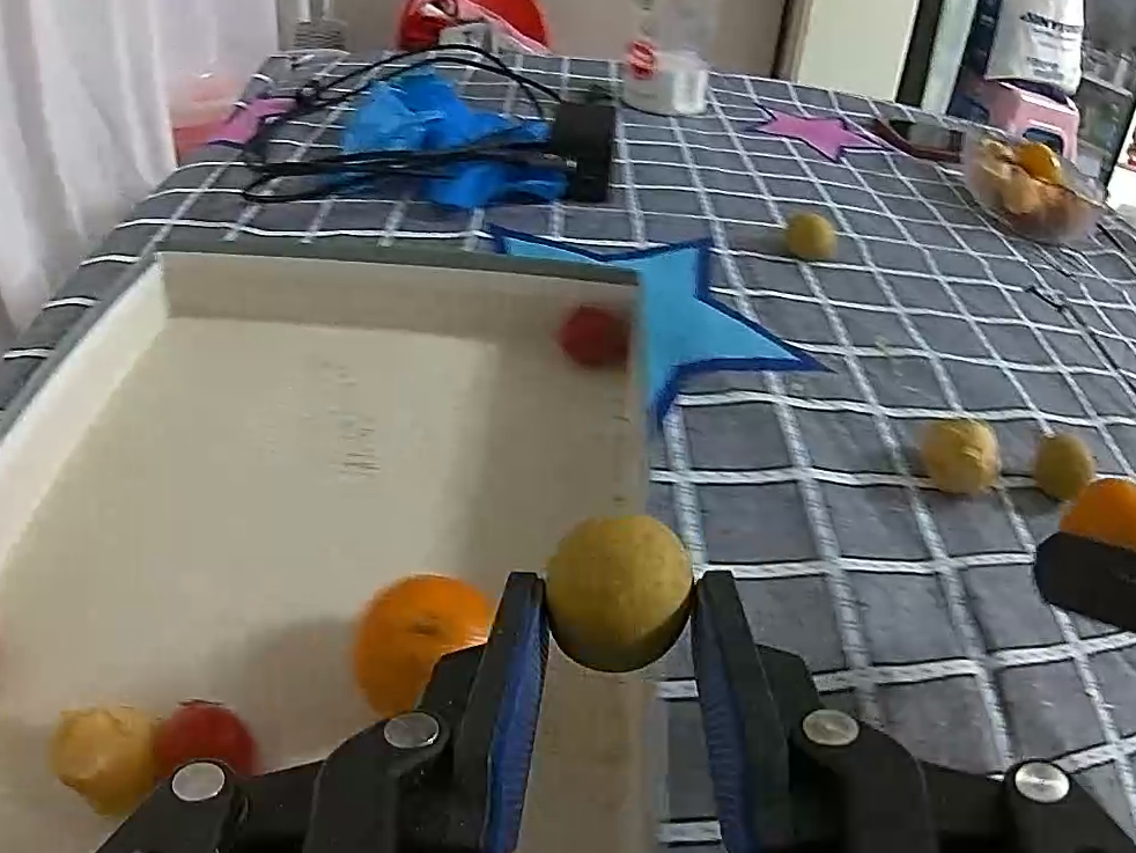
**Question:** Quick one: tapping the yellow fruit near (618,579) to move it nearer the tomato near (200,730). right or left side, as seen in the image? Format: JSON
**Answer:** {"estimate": "right"}

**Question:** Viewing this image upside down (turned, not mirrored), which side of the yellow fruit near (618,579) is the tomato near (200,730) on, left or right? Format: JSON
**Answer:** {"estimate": "right"}

